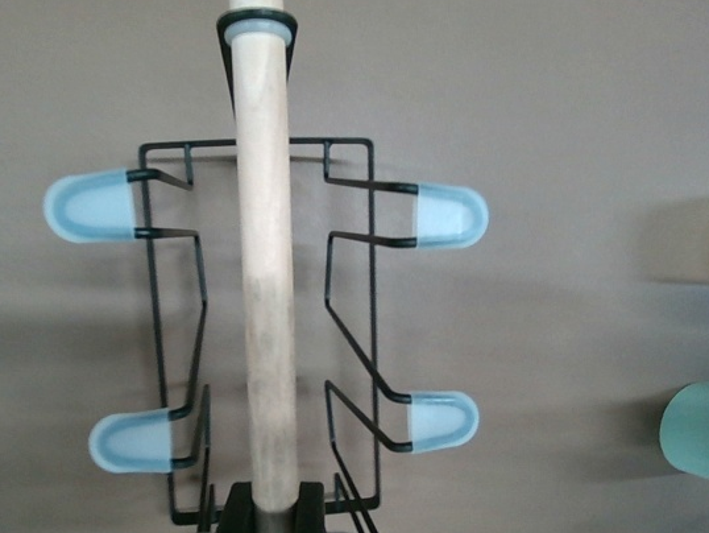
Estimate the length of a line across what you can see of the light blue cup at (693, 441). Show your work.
Real size: about 7.0 cm
Endpoints: (693, 384), (693, 474)
Size in pixels = 474 - 384 = 90 px
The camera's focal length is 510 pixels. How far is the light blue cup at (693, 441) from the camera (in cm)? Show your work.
Distance = focal length * real size / size in pixels = 510 * 7.0 / 90 = 39.7 cm
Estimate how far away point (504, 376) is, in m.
0.38
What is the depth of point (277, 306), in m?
0.14
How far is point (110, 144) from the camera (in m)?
0.31
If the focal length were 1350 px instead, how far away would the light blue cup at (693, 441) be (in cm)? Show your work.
Distance = focal length * real size / size in pixels = 1350 * 7.0 / 90 = 105.0 cm
